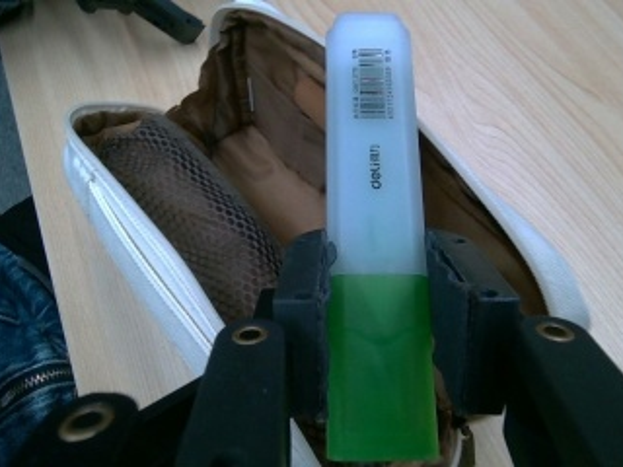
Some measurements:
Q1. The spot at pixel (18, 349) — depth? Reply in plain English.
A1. Looks like 261 millimetres.

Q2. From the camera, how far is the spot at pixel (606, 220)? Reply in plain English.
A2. The spot at pixel (606, 220) sits about 231 millimetres away.

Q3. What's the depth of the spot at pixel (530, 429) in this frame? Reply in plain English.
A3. 63 millimetres, roughly.

